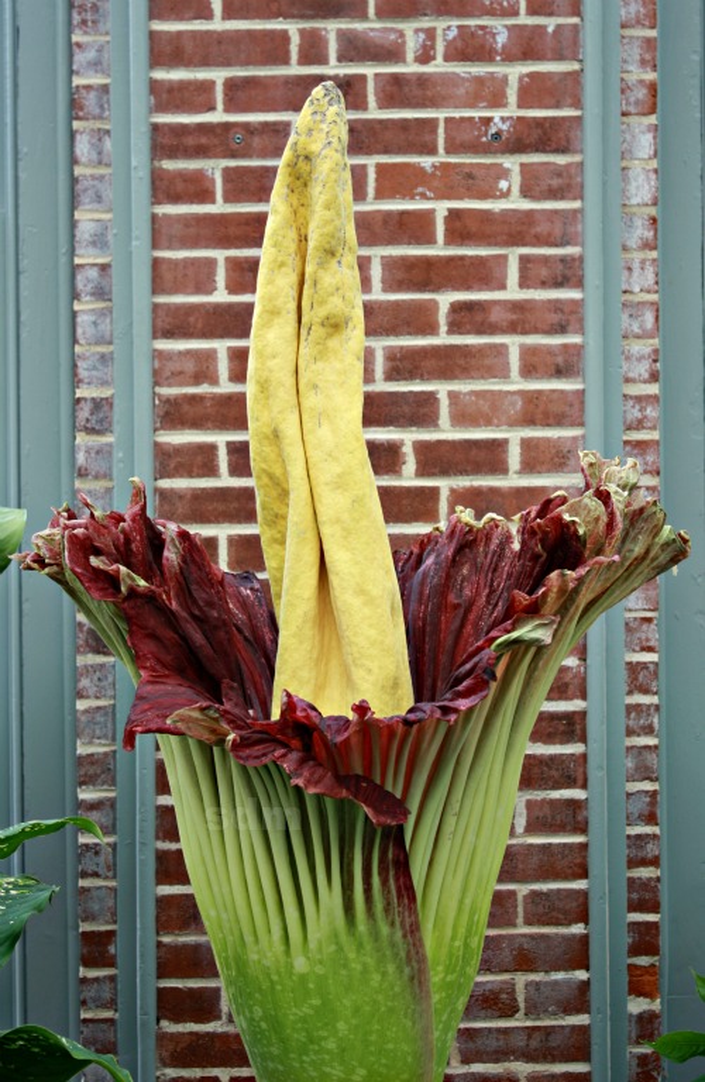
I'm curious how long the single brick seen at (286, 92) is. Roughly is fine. 20 centimetres
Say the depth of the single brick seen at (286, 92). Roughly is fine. 258 centimetres
